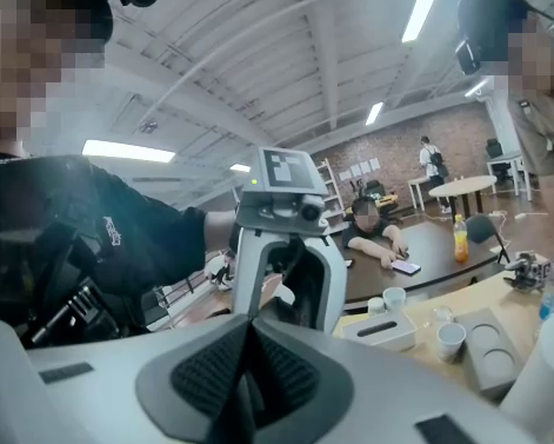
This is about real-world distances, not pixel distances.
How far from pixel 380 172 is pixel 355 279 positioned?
4342 millimetres

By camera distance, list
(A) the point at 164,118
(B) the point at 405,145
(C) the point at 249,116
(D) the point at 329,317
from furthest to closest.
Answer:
(B) the point at 405,145, (C) the point at 249,116, (A) the point at 164,118, (D) the point at 329,317

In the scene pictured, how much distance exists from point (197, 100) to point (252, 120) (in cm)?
159.2

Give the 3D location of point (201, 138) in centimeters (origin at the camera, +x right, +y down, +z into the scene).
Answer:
(-142.2, -163.8, 304.9)

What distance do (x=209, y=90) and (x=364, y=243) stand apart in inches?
102.67

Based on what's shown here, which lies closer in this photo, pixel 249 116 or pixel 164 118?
pixel 164 118

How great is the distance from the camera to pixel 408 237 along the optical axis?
1.207 m

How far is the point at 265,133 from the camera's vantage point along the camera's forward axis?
377.3cm

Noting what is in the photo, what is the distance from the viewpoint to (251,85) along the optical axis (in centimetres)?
224.8

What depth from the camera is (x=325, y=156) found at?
4688 millimetres

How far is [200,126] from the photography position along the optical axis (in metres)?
2.692

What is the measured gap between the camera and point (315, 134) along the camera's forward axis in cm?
460.5

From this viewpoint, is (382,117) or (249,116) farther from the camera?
(382,117)

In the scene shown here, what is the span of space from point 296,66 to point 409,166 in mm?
3734

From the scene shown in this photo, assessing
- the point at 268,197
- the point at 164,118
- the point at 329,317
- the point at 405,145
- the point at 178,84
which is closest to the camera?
the point at 329,317

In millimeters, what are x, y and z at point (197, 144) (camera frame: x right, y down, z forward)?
(-1572, -1580, 3161)

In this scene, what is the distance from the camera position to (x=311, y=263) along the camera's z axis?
0.192 m

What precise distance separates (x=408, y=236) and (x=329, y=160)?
3892 mm

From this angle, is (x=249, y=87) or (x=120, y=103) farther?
(x=249, y=87)

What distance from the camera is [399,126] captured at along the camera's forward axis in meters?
3.920

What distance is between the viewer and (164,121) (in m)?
2.134

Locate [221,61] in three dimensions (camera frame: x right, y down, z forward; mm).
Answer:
(-592, -1923, 1621)

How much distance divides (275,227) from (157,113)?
2828 millimetres
